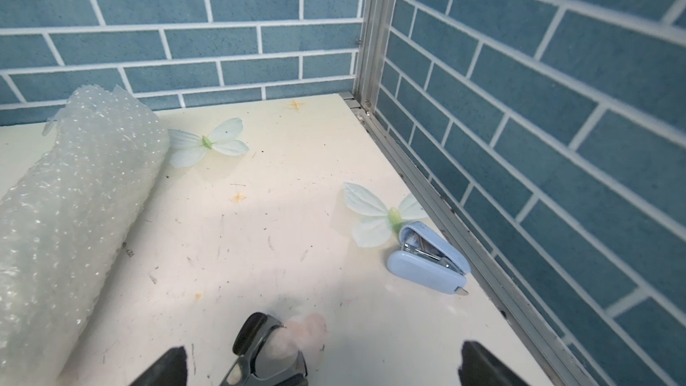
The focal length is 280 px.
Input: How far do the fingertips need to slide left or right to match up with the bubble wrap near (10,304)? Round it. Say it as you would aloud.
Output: Left sixteen centimetres
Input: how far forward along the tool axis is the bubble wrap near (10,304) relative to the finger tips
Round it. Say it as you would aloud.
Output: Four centimetres
